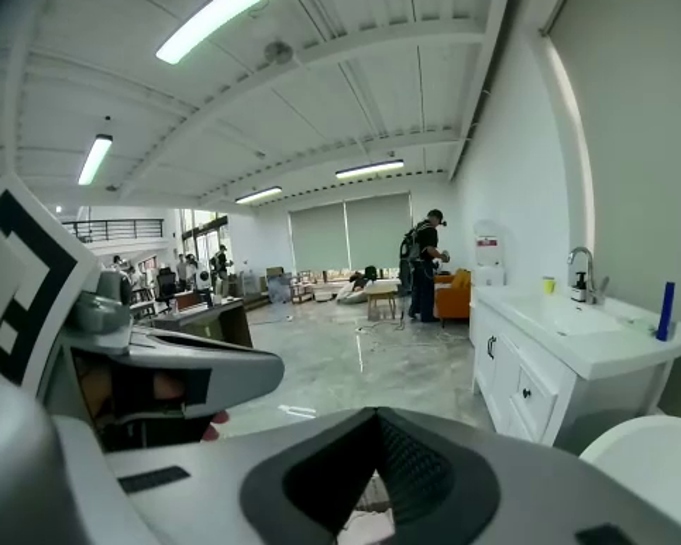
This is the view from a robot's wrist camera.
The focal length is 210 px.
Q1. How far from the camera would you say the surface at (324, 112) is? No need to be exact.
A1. 8 feet.

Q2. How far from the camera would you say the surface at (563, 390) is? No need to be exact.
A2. 1 foot.

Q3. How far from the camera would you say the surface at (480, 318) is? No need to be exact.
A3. 4 feet.

